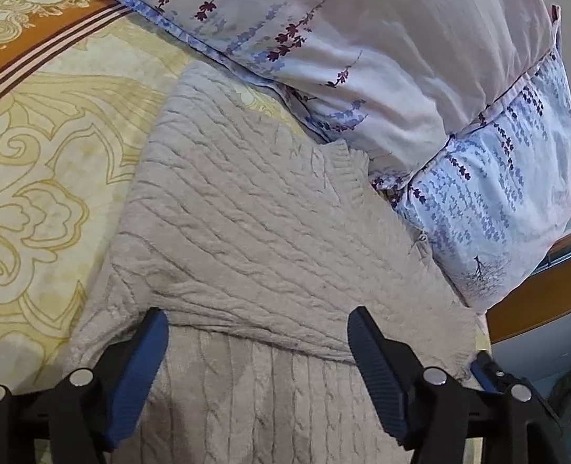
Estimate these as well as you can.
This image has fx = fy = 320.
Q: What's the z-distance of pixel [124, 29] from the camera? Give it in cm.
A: Approx. 17.3 centimetres.
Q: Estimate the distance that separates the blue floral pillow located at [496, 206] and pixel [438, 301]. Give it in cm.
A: Approx. 15.1 centimetres.
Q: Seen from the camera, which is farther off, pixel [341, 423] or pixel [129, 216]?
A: Pixel [341, 423].
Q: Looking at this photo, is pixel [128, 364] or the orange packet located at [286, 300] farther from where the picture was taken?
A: Orange packet not visible.
